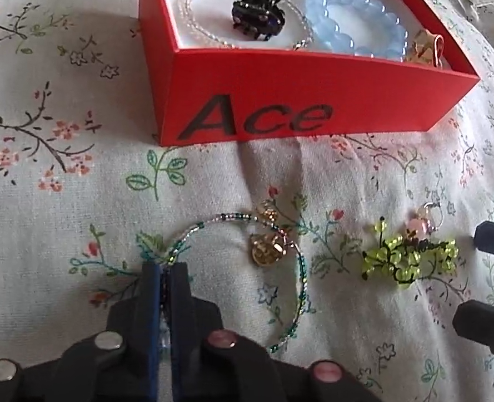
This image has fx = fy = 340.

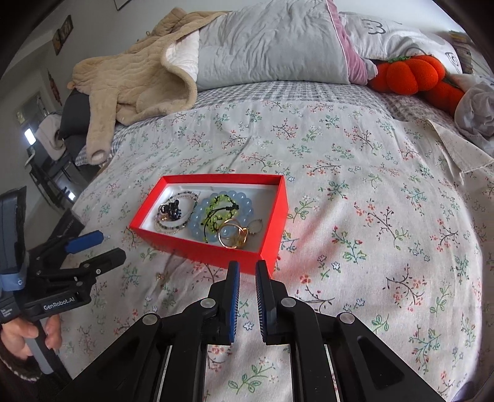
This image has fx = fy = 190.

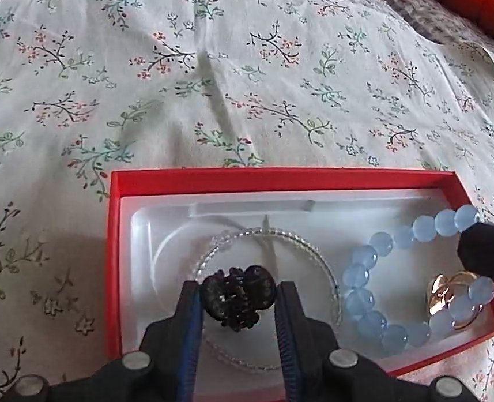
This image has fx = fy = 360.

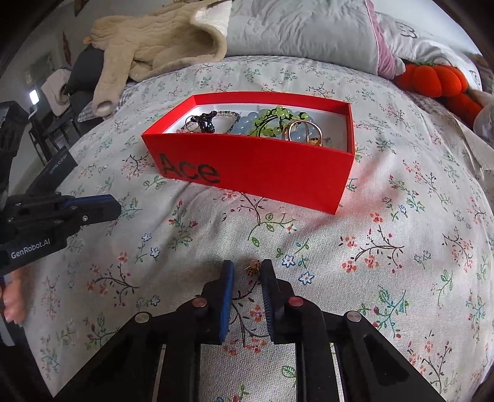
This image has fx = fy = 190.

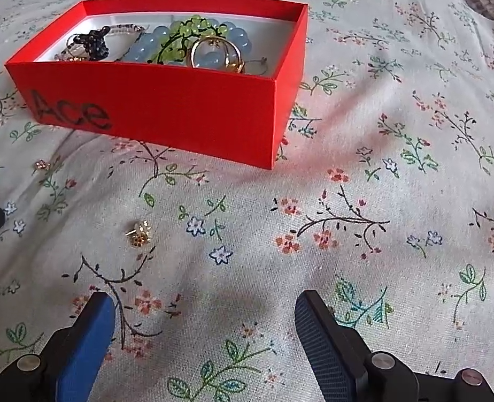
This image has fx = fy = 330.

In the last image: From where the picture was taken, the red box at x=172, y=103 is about 15 centimeters away.
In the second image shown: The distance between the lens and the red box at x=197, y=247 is 17 centimeters.
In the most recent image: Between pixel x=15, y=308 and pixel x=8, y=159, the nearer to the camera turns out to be pixel x=15, y=308.
